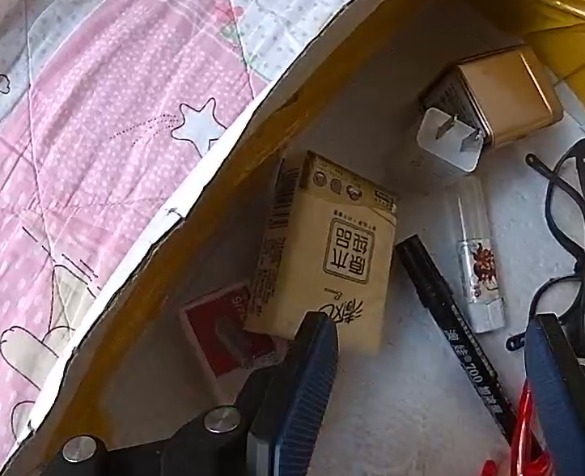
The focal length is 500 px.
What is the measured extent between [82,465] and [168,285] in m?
0.118

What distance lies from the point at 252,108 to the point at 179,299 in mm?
113

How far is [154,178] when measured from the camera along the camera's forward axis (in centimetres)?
22.9

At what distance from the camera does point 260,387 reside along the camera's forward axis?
0.316 feet

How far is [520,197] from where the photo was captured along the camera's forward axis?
0.257m

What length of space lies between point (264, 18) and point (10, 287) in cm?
19.0

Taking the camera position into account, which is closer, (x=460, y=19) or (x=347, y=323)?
(x=347, y=323)

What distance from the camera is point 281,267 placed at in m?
0.191

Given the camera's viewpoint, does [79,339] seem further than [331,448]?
No

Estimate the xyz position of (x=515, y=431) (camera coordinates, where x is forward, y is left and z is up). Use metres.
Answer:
(0.218, -0.105, -0.100)

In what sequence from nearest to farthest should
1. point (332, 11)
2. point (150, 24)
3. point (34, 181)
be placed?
point (34, 181)
point (150, 24)
point (332, 11)

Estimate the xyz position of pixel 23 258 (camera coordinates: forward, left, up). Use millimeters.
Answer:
(212, 130, -12)

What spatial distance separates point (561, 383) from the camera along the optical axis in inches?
3.29

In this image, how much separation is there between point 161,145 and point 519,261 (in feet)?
0.644

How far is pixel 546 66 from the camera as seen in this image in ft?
0.835

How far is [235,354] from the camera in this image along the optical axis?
8.01 inches

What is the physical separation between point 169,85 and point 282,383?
18.6 cm

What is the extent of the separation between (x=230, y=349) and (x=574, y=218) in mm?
206

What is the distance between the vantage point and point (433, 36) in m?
0.260

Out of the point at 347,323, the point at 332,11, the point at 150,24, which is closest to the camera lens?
the point at 347,323

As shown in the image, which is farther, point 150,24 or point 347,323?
point 150,24

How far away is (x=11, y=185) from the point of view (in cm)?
21.7

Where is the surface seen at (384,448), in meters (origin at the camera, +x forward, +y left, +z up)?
(0.219, -0.039, -0.101)
